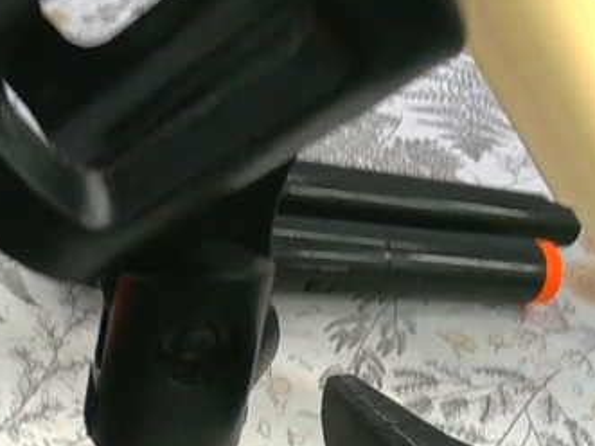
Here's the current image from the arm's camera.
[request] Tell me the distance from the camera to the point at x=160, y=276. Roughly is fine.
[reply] 89 millimeters
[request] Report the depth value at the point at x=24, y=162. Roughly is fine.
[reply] 65 millimeters
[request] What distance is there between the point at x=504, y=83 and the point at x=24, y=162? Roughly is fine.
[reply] 173 millimeters
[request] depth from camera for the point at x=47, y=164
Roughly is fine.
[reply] 67 millimeters
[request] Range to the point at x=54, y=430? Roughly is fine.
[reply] 286 millimeters
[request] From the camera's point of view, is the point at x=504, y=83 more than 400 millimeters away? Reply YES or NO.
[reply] NO
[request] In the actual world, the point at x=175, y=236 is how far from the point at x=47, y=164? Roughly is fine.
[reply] 27 millimeters
